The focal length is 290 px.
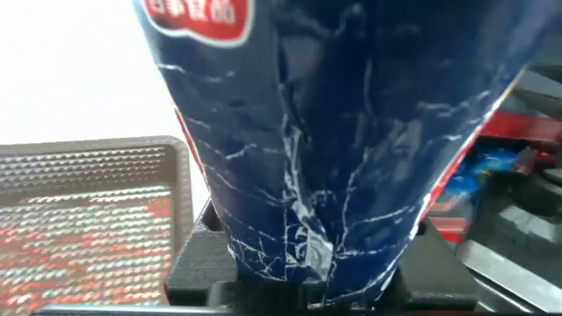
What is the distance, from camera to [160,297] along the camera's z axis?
0.334 metres
